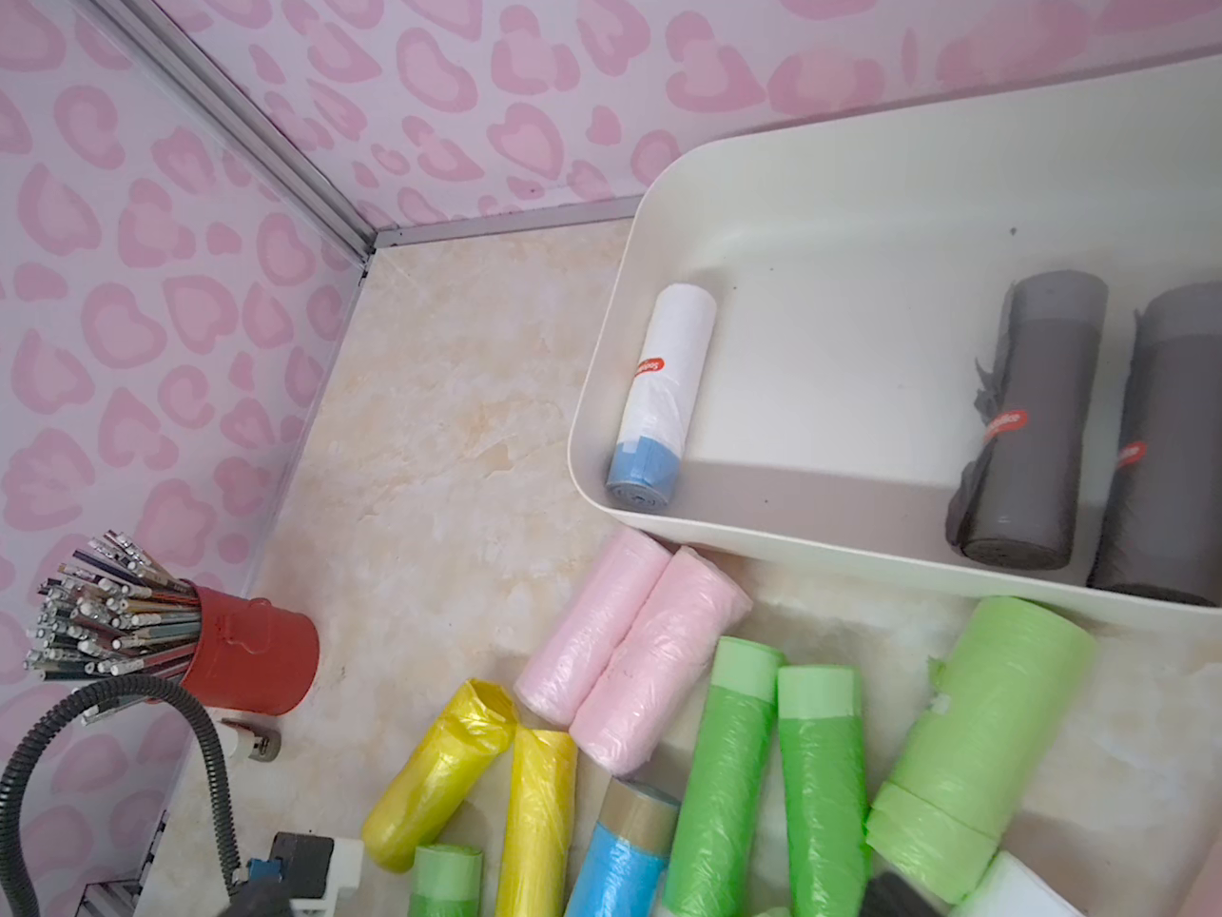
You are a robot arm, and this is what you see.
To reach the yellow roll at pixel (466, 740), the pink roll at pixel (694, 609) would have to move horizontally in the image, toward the left.
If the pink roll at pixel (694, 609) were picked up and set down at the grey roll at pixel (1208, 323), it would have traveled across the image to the right.
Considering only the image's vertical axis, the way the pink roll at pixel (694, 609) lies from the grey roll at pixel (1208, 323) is down.
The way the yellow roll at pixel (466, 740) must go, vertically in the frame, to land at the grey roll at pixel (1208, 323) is up.
